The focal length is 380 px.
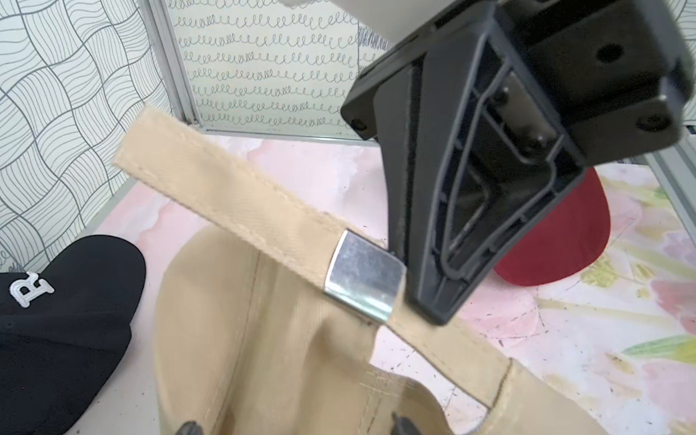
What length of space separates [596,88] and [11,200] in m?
0.54

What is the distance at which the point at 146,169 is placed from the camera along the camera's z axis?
0.275 feet

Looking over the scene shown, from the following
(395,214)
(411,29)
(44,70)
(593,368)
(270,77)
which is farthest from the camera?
(270,77)

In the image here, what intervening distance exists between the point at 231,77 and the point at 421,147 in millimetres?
640

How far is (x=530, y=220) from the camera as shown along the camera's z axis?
133 millimetres

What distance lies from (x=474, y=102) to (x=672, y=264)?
0.44m

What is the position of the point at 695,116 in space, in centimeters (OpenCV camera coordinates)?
(47.6, -13.1, 60.3)

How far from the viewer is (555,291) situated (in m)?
0.41

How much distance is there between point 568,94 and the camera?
13.9 centimetres

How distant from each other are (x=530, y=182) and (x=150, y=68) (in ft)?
2.22

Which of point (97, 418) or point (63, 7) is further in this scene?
point (63, 7)

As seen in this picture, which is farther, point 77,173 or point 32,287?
point 77,173

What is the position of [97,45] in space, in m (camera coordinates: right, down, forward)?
(-0.363, -0.233, 0.507)

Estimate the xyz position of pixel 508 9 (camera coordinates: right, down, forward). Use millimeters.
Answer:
(48, -60, 126)

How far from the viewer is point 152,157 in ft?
0.28

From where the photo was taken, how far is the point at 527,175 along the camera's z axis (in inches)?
5.49

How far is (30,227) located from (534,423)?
0.55m

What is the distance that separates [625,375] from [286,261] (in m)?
0.37

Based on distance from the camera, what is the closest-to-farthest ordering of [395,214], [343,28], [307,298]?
[307,298]
[395,214]
[343,28]

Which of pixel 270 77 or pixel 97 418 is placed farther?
pixel 270 77

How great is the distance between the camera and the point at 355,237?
10.3 cm

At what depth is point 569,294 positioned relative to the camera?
1.343 ft

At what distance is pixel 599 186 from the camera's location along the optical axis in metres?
0.44
